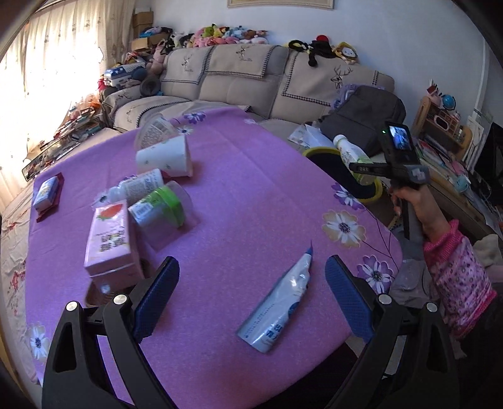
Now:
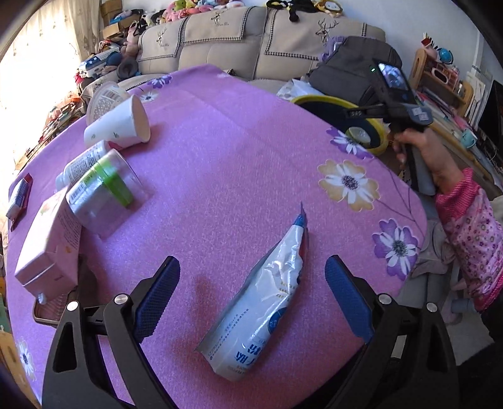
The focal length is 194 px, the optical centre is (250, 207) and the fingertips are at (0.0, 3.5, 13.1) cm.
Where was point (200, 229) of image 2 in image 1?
[239, 252]
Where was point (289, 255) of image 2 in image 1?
[301, 271]
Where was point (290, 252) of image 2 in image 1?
[302, 269]
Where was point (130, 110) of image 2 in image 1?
[184, 149]
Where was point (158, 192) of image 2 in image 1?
[205, 221]
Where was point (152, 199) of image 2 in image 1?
[199, 225]
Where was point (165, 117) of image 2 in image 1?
[204, 155]
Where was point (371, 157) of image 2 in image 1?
[363, 208]
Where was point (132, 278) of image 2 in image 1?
[184, 282]
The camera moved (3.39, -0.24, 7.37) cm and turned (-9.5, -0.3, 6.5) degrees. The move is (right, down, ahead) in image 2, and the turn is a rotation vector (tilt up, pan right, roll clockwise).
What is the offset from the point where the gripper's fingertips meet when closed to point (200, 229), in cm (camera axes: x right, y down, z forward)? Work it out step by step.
In image 1: (239, 252)
Lens distortion: small
With the camera's turn undone = (239, 252) rotated by (9.5, 0.3, -6.5) degrees = (244, 220)
Shift in x = 244 − 200 = 44 px
Pixels from centre = 244 − 250 = -6 px
Depth = (focal length × move right − pixels from centre × move ahead) / shift = (194 × 3.39 − (-6) × 7.37) / 44 = (657.66 − (-44.22)) / 44 = 701.88 / 44 = 16.0 cm
Right of the camera = (x − centre x) × depth / focal length = (200 − 250) × 16.0 / 194 = -4.1 cm
Down from the camera = (y − centre y) × depth / focal length = (229 − 207) × 16.0 / 194 = 1.8 cm
From the fingertips = (right, down, depth) − fingertips = (-4.1, 1.8, 16.0) − (0.0, 3.5, 13.1) = (-4.1, -1.7, 2.9) cm
Between the fingers? no
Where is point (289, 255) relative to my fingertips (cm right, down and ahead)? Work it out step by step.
In image 1: (301, 271)
Lens distortion: too large to triangulate
Estimated depth ≈ 11.1 cm
Right of the camera = (x − centre x) × depth / focal length = (289 − 250) × 11.1 / 194 = 2.2 cm
Down from the camera = (y − centre y) × depth / focal length = (255 − 207) × 11.1 / 194 = 2.7 cm
From the fingertips = (right, down, depth) − fingertips = (2.2, 2.7, 11.1) − (0.0, 3.5, 13.1) = (2.2, -0.8, -2.0) cm
Between the fingers? maybe
